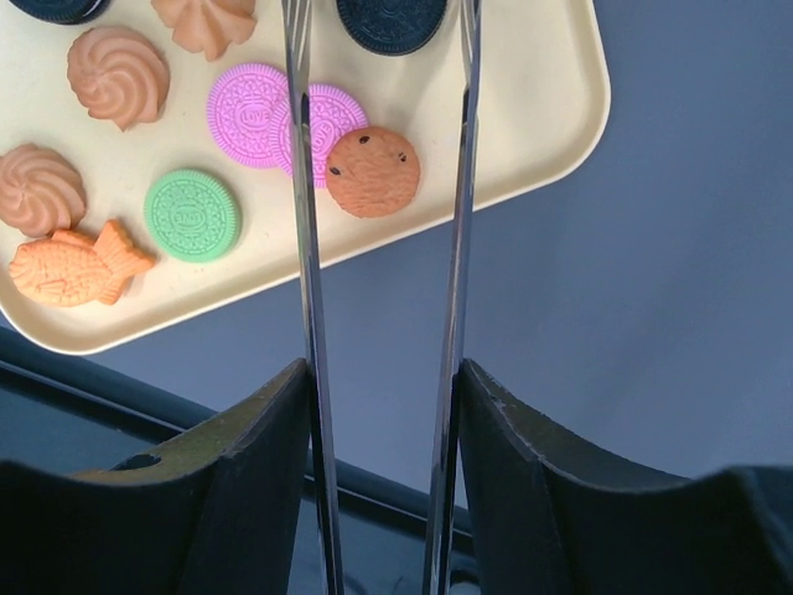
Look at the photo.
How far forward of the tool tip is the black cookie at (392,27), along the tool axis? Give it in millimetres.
134 millimetres

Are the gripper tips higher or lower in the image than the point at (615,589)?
Higher

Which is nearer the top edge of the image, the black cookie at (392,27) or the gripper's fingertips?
The black cookie at (392,27)

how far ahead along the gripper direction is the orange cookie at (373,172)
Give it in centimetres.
10.2 centimetres

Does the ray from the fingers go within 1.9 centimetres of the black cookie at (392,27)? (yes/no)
No

